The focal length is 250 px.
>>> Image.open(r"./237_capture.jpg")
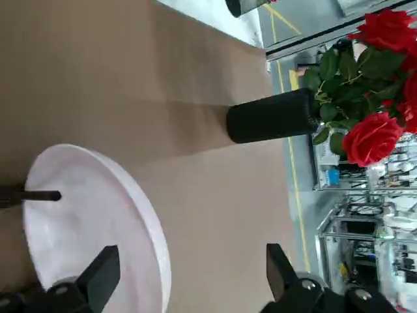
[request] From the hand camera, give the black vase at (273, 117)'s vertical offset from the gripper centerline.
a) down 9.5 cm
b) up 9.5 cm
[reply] b)
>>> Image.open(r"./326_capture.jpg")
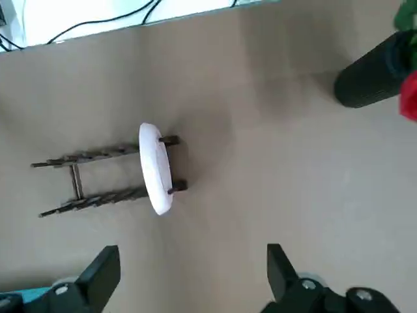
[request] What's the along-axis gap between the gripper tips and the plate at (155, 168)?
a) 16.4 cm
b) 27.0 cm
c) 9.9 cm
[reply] b)
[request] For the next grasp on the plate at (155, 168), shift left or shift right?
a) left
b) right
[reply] a)
